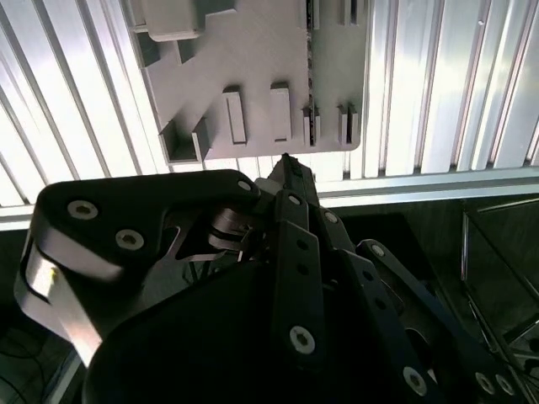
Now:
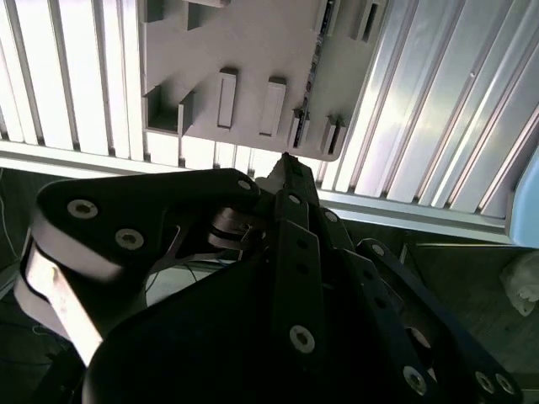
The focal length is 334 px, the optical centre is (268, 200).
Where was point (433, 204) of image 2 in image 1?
[473, 168]
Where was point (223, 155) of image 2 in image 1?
[247, 169]
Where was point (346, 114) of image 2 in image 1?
[356, 99]
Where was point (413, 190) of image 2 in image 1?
[448, 158]
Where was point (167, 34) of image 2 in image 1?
[167, 72]
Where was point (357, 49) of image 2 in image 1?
[348, 33]
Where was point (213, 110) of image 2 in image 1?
[226, 130]
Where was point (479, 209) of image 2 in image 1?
[528, 160]
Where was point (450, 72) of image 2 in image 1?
[455, 27]
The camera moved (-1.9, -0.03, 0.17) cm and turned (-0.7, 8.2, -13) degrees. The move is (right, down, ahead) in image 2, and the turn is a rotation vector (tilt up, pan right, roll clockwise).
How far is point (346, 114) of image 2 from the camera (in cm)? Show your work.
In image 1: (356, 99)
Lens distortion: small
With the camera's turn undone = (356, 99) rotated by (0.7, -8.2, 13) degrees = (327, 114)
Parallax in x = 327 - 346 = -19 px
Pixels from centre = 327 - 268 = 59 px
Depth = (focal length * move right - pixels from centre * move ahead) / parallax = (334 * (-1.9) - 59 * 0.17) / (-19) = (-634.6 - 10.03) / (-19) = -644.63 / (-19) = 33.9 cm
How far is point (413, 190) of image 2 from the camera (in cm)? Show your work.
In image 1: (448, 158)
Lens distortion: small
With the camera's turn undone = (448, 158) rotated by (0.7, -8.2, 13) degrees = (396, 190)
Parallax in x = 396 - 413 = -17 px
Pixels from centre = 396 - 268 = 128 px
Depth = (focal length * move right - pixels from centre * move ahead) / parallax = (334 * (-1.9) - 128 * 0.17) / (-17) = (-634.6 - 21.76) / (-17) = -656.36 / (-17) = 38.6 cm
